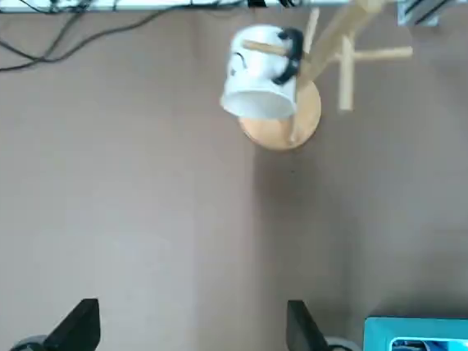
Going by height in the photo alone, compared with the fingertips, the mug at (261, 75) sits higher.
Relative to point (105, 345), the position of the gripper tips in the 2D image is higher.
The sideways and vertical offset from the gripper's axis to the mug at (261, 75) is 61 millimetres right and 169 millimetres up.
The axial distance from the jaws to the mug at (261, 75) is 235 millimetres.
